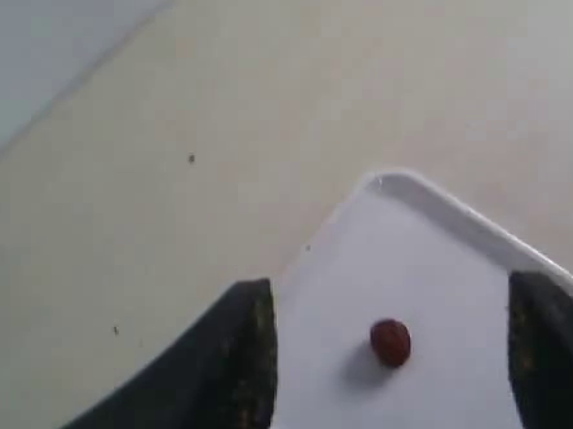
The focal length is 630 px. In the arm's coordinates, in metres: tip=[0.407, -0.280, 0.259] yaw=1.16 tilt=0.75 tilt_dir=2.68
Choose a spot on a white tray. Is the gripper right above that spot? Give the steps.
White tray: at (404, 253)
Spot straight below the gripper: (360, 387)
Offset right in the picture ≈ 0.027 m
Offset up in the picture ≈ 0.081 m
Picture right, in the arm's axes = (cos(yaw), sin(yaw)) = (cos(1.16), sin(1.16)) = (0.399, 0.917)
Picture up, in the arm's axes = (-sin(yaw), cos(yaw)) = (-0.917, 0.399)
Move = offset right × picture right + offset up × picture up = 0.027 × (0.399, 0.917) + 0.081 × (-0.917, 0.399) = (-0.064, 0.057) m
Goal = tip + move = (0.407, -0.280) + (-0.064, 0.057) = (0.343, -0.223) m
Length of the move = √((-0.064)² + 0.057²) = 0.086 m
Lined up (within 0.02 m)? 0.086 ≥ 0.02, so no
